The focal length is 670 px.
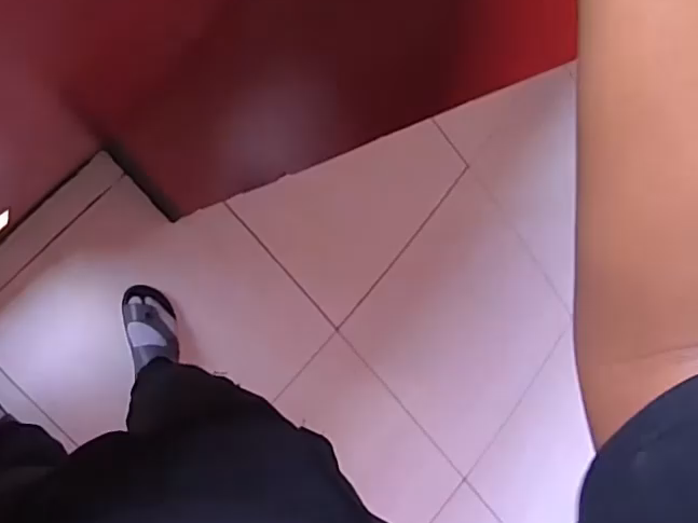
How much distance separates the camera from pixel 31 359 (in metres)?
1.19

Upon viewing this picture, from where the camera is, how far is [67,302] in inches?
49.35

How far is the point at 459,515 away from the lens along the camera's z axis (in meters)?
1.66

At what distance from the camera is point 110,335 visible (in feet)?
4.18

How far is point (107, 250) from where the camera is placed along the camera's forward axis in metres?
1.30

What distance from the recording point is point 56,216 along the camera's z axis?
123.6 centimetres

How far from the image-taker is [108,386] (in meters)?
1.25

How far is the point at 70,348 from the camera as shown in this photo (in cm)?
123.2
